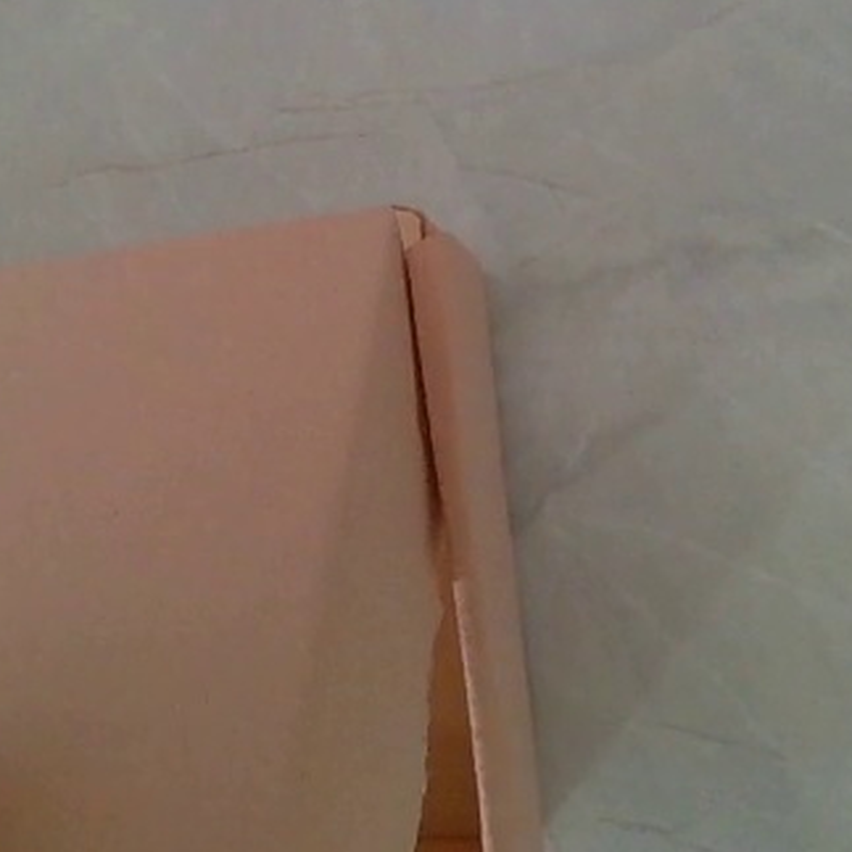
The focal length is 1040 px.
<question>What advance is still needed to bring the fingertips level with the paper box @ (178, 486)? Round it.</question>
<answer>That'd be 3 cm.</answer>
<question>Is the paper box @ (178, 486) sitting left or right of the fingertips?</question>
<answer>Pretty sure it's left.</answer>
